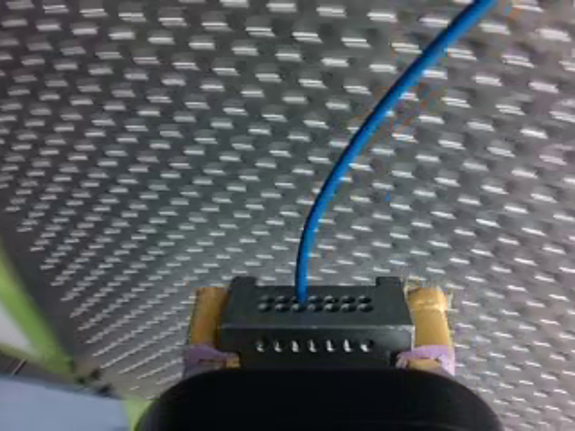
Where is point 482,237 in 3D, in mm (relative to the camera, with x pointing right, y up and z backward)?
(94, -11, -258)

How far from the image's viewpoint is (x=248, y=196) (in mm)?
295

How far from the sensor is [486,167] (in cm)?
23.1

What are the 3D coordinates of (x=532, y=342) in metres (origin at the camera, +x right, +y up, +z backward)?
(0.136, -0.070, -0.294)

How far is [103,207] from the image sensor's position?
13.71 inches

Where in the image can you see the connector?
(315, 322)

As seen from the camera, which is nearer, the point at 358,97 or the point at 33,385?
the point at 358,97

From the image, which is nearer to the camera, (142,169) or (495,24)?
(495,24)

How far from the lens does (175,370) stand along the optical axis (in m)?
0.476

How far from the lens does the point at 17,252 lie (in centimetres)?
42.8

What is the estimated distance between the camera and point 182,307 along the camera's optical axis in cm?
40.1

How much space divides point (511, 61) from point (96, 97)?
20.0 centimetres

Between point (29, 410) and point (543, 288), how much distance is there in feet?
1.881

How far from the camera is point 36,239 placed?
405mm

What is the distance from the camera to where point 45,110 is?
12.03 inches

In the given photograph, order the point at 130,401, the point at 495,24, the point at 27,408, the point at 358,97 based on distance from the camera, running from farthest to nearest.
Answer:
the point at 27,408 > the point at 130,401 > the point at 358,97 > the point at 495,24

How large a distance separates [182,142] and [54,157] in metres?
0.095

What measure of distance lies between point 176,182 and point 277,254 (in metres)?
0.071
